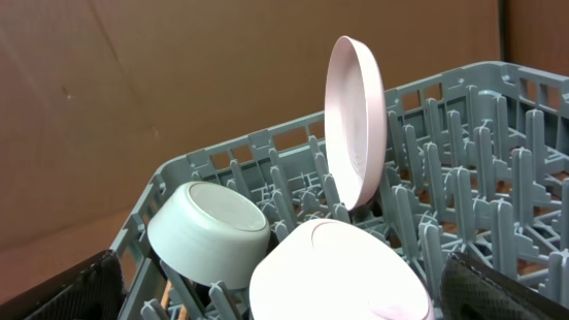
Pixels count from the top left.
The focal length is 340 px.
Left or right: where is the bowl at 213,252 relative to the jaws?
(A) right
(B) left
(B) left
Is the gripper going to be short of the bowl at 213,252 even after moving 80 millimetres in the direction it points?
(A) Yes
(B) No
(A) Yes
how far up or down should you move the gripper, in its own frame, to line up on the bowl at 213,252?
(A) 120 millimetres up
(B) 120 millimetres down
(B) 120 millimetres down
